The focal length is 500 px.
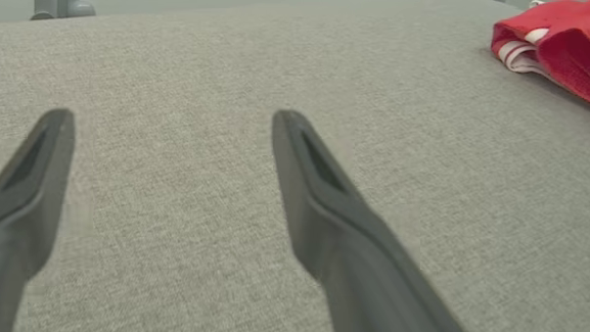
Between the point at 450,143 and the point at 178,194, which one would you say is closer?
the point at 178,194

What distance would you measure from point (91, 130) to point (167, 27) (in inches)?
6.23

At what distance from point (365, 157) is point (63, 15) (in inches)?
21.16

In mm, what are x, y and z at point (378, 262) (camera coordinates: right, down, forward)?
(11, 13, 78)

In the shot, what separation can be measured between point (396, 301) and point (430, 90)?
312 mm

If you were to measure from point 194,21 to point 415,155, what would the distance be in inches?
7.98

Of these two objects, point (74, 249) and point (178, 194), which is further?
point (178, 194)

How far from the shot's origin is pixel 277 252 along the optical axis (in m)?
0.215

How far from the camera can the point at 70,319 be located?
164mm

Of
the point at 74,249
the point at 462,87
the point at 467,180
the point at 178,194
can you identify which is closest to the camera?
the point at 74,249

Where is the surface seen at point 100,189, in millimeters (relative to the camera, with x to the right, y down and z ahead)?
(-83, 12, 210)

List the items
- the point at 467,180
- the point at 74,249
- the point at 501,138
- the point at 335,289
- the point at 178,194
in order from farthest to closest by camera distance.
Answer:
the point at 501,138
the point at 467,180
the point at 178,194
the point at 74,249
the point at 335,289

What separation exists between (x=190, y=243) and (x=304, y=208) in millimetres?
125

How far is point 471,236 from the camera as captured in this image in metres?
0.261

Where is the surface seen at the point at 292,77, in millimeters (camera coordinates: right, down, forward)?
(-1, -58, 336)

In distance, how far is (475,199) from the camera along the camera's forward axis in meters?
0.283

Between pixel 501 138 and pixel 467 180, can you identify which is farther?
pixel 501 138

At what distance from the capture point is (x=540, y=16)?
0.447 meters

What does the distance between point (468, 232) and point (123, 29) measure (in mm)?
254

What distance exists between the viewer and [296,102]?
309 mm

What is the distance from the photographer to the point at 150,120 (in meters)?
0.258

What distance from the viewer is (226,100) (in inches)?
11.49

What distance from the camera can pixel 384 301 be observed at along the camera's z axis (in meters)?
0.074
